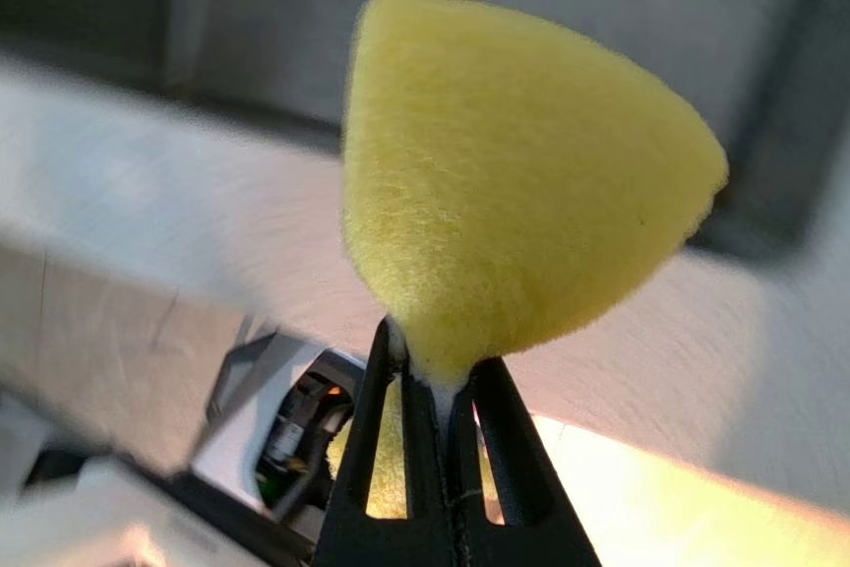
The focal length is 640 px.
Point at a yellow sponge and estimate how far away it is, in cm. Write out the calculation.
Pixel: (536, 163)
Edge pixels: (345, 243), (636, 67)
Size in the image = sqrt((636 - 345)^2 + (243 - 67)^2) = 340 px
True size: about 5.0 cm
Distance = focal length * true size / size in the image = 640 * 5.0 / 340 = 9.4 cm
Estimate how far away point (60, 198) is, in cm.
39.8
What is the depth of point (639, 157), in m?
0.090
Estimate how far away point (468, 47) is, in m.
0.087
